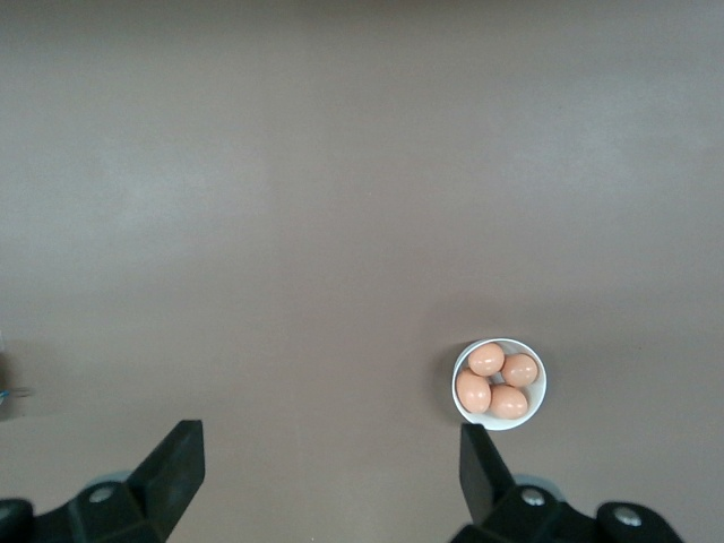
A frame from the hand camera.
If the gripper were to line up with the brown egg at column 518, row 368, would it shift left or right? Reply in plain English.
Confirmed: right.
From the tips of the fingers, how far forward along the approach axis is the brown egg at column 518, row 368? Reply in plain English.
36.7 centimeters from the fingertips.
